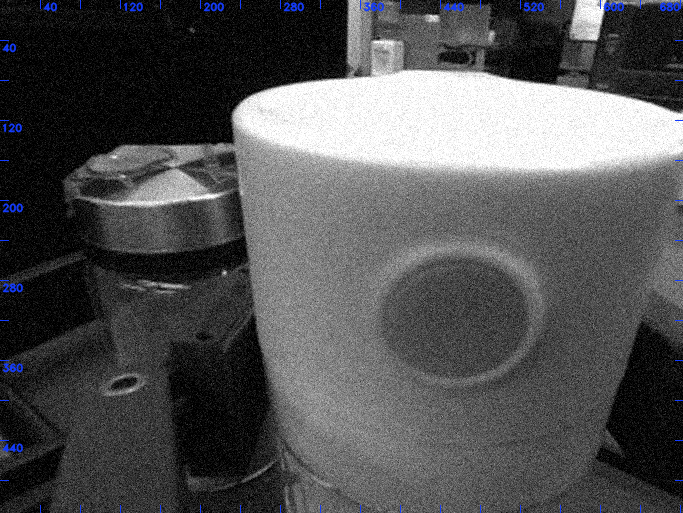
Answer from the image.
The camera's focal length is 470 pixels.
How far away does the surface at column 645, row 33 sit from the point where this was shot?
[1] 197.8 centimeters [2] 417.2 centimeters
1
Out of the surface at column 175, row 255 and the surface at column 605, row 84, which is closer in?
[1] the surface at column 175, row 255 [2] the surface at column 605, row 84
1
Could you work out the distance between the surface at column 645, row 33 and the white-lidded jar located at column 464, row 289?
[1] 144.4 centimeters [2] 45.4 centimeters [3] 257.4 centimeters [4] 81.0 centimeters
3
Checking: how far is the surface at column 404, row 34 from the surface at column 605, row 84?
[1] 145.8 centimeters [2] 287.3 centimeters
2
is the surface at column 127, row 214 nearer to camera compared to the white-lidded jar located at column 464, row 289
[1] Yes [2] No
2
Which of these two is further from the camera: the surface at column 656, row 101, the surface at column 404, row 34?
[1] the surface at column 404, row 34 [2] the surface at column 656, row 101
1
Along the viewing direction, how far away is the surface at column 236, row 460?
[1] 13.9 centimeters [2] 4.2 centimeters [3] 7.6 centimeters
3
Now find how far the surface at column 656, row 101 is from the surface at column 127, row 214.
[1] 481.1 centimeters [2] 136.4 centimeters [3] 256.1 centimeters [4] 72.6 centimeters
3
